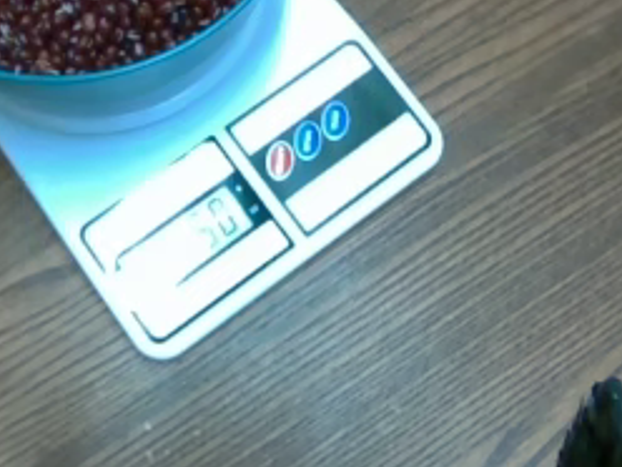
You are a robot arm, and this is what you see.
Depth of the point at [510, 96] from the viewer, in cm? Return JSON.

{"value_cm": 37.0}

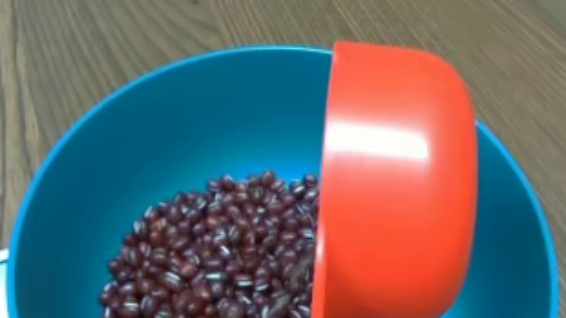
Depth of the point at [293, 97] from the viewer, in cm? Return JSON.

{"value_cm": 25.0}

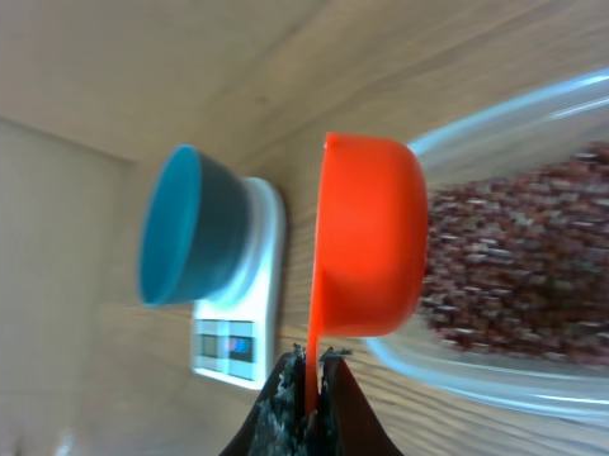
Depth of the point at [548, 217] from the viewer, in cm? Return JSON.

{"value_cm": 18.5}

